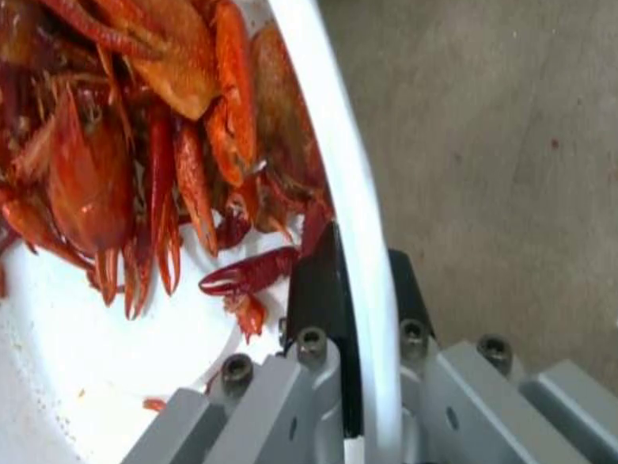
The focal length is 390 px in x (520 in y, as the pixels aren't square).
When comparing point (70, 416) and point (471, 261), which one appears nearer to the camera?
point (70, 416)

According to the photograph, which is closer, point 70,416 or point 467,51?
point 70,416

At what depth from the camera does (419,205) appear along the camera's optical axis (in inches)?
30.62

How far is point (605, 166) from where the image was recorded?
0.660 meters

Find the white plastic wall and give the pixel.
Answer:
(359,190)

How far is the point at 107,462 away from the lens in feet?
0.664

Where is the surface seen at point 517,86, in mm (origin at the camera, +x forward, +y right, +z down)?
(695, 382, -199)

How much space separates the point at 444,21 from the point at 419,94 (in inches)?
4.24

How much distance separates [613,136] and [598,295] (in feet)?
0.705

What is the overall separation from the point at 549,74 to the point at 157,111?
0.729 metres

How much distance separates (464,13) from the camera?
695mm

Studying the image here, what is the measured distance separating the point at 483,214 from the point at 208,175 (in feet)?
2.273

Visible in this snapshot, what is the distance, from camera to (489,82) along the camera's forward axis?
0.705 m

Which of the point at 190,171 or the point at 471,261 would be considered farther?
the point at 471,261

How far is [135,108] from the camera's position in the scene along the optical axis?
14.8 cm

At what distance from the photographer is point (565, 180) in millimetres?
684

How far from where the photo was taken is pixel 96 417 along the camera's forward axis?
0.667 feet

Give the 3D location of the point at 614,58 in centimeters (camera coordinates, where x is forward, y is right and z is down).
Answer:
(63.1, 51.1, -21.7)
